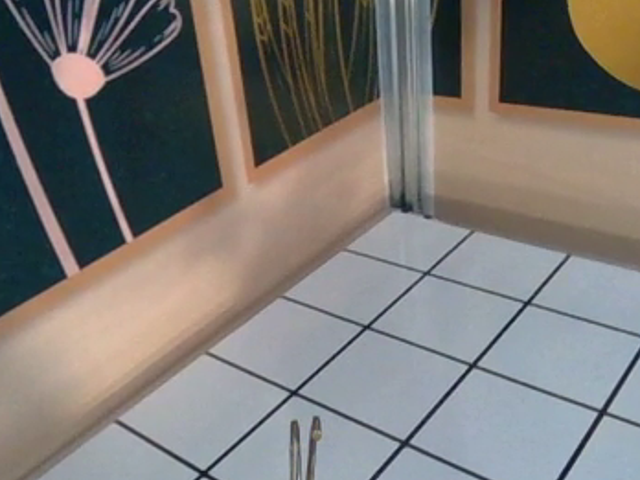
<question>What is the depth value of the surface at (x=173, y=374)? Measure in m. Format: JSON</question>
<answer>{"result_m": 0.596}</answer>
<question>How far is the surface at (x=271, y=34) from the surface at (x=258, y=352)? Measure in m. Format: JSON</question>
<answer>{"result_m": 0.279}</answer>
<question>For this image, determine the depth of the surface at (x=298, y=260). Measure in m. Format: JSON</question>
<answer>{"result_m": 0.750}</answer>
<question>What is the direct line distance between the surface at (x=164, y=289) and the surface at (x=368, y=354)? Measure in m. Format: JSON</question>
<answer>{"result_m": 0.179}</answer>
